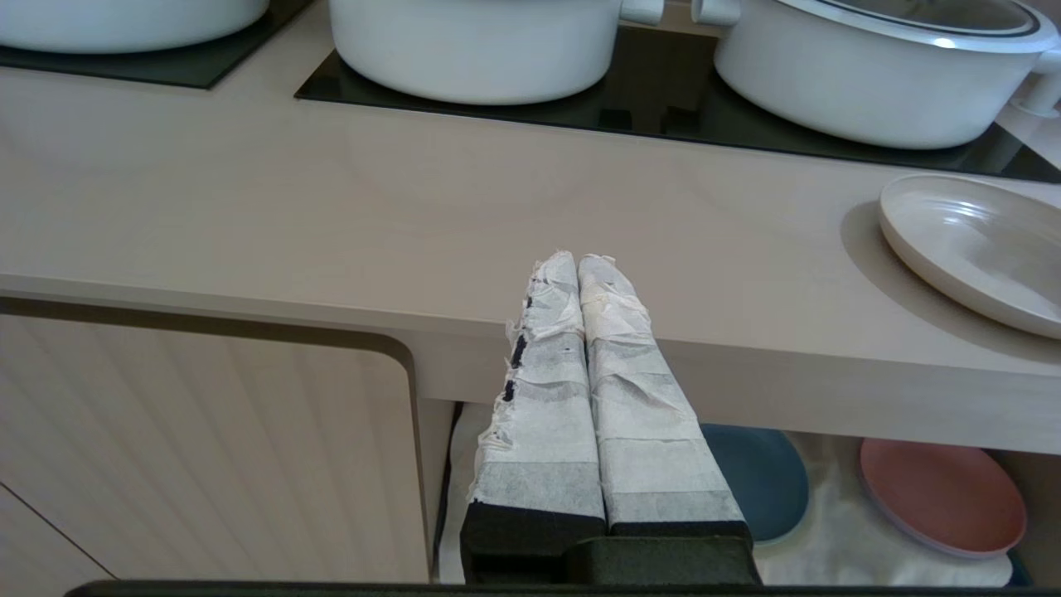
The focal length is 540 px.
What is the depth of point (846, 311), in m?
0.375
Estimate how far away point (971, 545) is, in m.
0.692
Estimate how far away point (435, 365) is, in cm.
37.6
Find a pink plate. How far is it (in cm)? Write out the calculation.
Pixel: (941, 497)
Opposite edges: (868, 493), (1025, 507)
Size in pixels = sqrt((1025 - 868)^2 + (507 - 493)^2) = 158 px
Actual size: about 20.2 cm
Depth = focal length * actual size / size in pixels = 540 * 20.2 / 158 = 69.0 cm
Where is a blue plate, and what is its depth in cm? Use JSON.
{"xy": [758, 481], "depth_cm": 74.4}
